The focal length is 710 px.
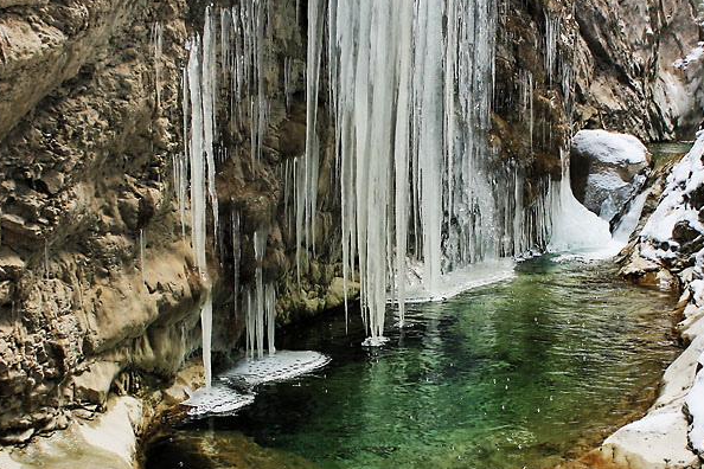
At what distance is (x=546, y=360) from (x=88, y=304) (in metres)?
6.05

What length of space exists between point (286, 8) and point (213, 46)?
1755 mm

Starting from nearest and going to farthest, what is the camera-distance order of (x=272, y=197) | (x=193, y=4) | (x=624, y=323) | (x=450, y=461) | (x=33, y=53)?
(x=33, y=53), (x=450, y=461), (x=193, y=4), (x=272, y=197), (x=624, y=323)

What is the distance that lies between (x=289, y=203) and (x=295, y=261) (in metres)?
1.23

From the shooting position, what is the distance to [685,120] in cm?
2950

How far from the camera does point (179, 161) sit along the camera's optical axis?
768 cm

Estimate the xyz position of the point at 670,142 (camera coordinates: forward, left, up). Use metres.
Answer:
(28.28, -12.24, 3.54)

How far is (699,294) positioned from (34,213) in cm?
952

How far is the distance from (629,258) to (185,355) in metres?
11.9

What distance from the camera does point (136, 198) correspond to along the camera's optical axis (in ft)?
23.4

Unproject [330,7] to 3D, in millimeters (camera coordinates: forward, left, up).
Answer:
(9556, 303, 3040)

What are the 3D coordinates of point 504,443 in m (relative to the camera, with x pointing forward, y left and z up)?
(6.77, -1.44, -1.98)

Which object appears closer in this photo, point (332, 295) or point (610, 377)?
point (610, 377)

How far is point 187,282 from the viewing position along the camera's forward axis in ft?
25.5

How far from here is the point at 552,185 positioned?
21219 mm

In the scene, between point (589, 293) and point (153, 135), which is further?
point (589, 293)

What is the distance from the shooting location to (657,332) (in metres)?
10.6

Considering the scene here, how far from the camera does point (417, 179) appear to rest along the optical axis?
48.6 feet

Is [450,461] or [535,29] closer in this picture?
[450,461]

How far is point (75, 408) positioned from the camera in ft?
20.8

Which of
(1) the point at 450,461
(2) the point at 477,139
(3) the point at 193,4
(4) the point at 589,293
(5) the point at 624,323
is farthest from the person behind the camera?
(2) the point at 477,139

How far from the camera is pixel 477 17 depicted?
17862 mm

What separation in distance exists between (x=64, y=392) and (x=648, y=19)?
27.0 m
